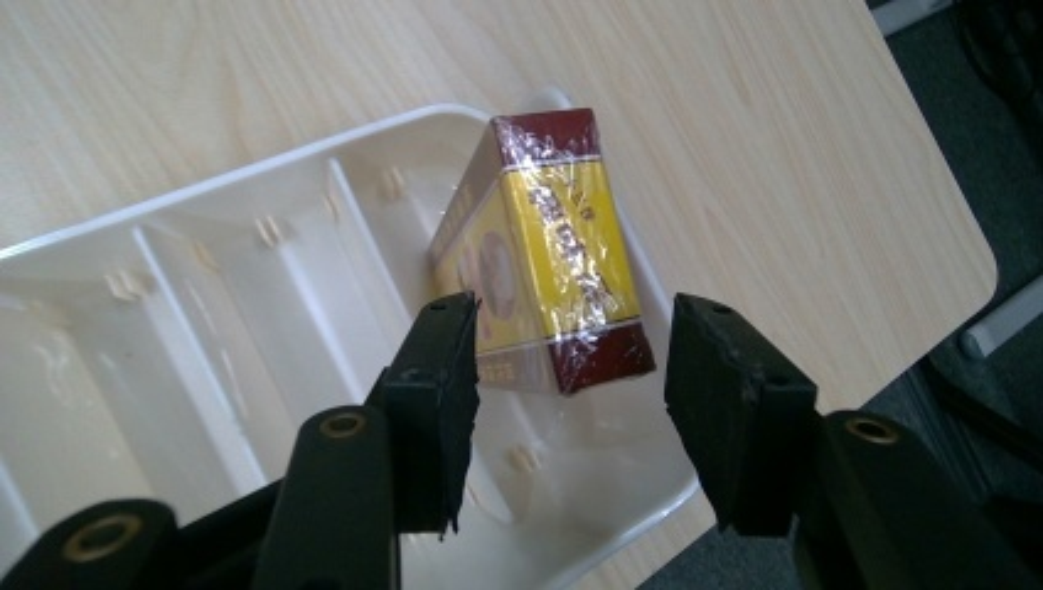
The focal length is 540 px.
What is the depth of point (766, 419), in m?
0.070
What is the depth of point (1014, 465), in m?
1.118
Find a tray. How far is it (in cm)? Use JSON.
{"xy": [75, 369], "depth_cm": 18.5}
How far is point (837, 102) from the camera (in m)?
0.301
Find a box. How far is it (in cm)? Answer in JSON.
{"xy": [554, 232], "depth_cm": 11.1}
